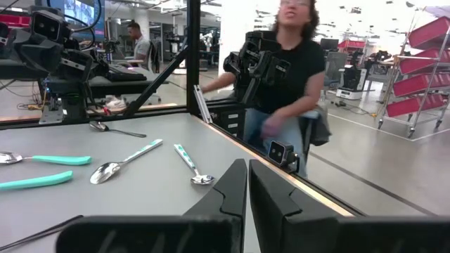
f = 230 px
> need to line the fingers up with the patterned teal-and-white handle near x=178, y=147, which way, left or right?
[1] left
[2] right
[1] left
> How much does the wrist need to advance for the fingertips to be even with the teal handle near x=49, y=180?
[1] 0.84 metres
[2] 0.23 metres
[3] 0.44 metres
[2] 0.23 metres
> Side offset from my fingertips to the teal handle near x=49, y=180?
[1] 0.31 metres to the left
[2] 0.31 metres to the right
[1] 0.31 metres to the left
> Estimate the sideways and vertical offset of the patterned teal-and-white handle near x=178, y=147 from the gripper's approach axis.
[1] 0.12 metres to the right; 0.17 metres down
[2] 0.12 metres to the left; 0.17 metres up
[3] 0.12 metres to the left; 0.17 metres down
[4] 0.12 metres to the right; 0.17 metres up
[3] 0.12 metres to the left; 0.17 metres down
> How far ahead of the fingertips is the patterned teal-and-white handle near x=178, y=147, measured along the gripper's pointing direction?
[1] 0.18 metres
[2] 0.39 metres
[2] 0.39 metres
